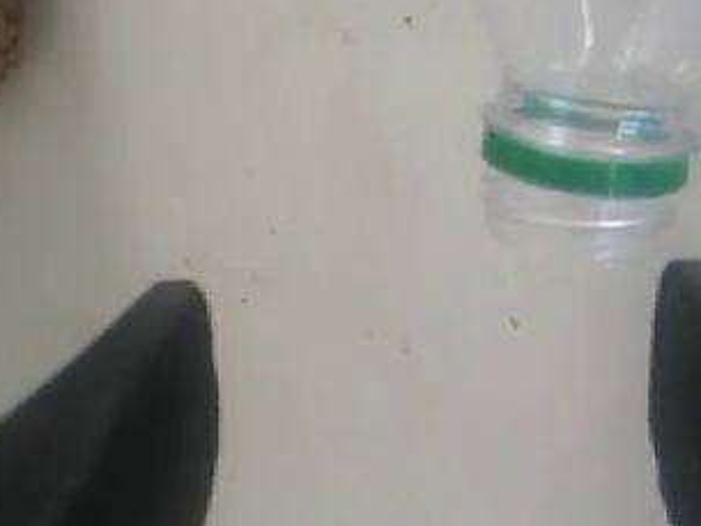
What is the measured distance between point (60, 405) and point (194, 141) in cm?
14.8

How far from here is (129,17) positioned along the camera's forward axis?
0.794ft

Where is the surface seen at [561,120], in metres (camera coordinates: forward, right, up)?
(0.195, 0.037, 0.025)

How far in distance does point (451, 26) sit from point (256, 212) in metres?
0.06

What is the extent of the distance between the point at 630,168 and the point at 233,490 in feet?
0.42

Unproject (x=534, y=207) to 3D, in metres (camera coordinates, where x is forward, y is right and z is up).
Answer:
(0.202, 0.033, 0.010)

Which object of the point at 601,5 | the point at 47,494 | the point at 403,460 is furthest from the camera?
the point at 403,460

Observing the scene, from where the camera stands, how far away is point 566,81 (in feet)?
0.63

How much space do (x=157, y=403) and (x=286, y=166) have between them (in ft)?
0.41

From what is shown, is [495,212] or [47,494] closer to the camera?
[47,494]

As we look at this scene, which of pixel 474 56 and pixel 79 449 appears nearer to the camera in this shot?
pixel 79 449

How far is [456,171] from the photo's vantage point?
0.21 metres

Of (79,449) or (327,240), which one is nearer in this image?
(79,449)

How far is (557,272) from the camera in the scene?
20.3cm

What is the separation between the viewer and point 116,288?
26.9 cm

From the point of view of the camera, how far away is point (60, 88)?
261 mm

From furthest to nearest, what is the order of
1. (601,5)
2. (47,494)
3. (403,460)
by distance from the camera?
(403,460) → (601,5) → (47,494)

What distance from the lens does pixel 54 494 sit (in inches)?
3.31

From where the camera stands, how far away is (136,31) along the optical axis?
242 mm

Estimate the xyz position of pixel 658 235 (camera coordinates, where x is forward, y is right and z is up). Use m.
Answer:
(0.190, 0.052, 0.005)

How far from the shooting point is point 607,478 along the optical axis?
209 millimetres

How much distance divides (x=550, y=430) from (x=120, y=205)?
0.11 meters
